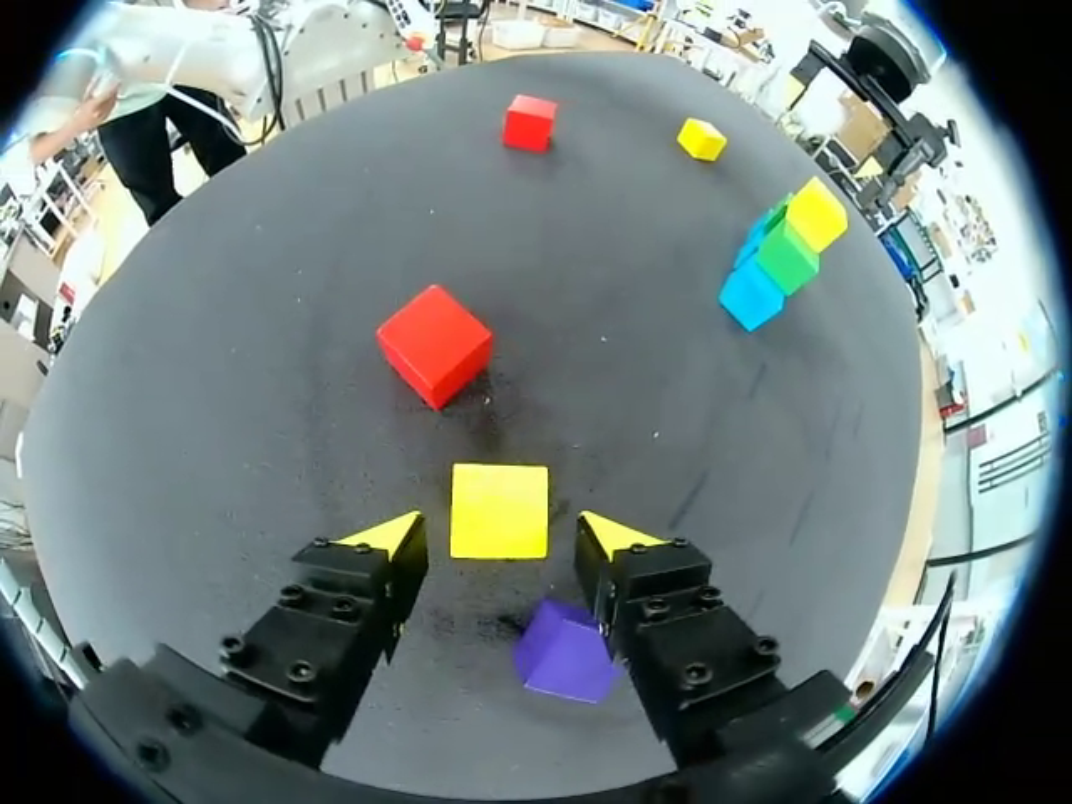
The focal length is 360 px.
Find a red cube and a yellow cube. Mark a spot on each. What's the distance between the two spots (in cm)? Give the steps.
Red cube: at (434, 344), depth ≈ 11.8 cm
Yellow cube: at (501, 511), depth ≈ 10.5 cm
Gap in the image plane ≈ 5.8 cm
Depth gap = 11.8 - 10.5 = 1.3 cm
Total distance = sqrt(gap in the image plane^2 + depth gap^2) = sqrt(5.8^2 + 1.3^2) = 5.9 cm
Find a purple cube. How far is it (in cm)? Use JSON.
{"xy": [563, 649], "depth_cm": 9.2}
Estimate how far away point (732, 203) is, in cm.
22.2
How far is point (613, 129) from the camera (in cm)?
22.8
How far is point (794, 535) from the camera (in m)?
0.144
